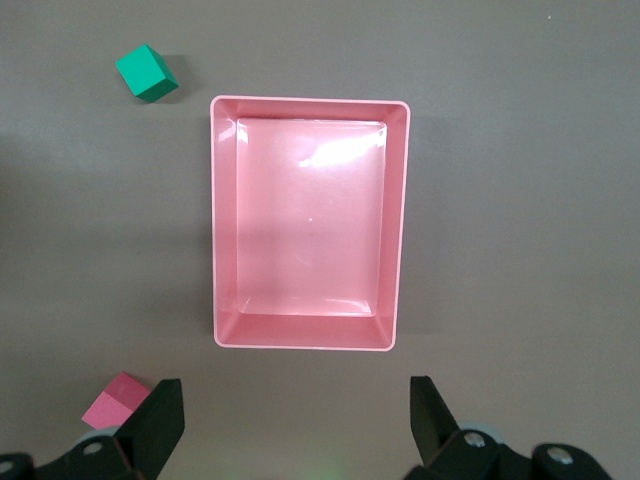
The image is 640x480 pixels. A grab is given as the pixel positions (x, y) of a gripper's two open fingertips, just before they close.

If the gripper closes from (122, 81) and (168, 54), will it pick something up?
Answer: Yes

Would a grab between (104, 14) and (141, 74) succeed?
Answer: No

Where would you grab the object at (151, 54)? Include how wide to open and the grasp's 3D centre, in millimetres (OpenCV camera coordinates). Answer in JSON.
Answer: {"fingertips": [[142, 106], [158, 44]], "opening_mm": 86, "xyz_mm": [-236, -228, 528]}

